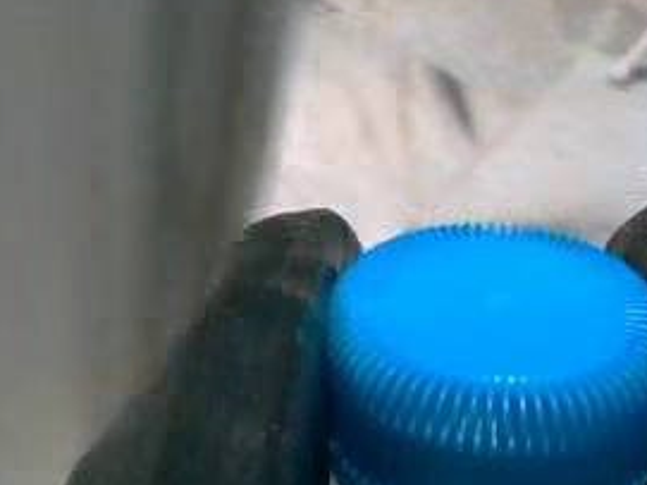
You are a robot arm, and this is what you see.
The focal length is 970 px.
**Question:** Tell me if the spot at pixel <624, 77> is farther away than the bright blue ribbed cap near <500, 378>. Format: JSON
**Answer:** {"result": true}

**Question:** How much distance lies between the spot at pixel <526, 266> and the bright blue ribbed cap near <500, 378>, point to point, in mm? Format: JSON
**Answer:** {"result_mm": 16}

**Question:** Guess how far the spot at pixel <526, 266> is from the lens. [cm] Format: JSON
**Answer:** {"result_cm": 8.3}

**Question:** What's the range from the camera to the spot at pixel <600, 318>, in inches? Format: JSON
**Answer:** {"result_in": 2.9}

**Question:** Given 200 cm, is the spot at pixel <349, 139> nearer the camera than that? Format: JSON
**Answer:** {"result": true}

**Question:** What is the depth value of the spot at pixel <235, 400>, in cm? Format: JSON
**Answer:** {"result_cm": 6.4}

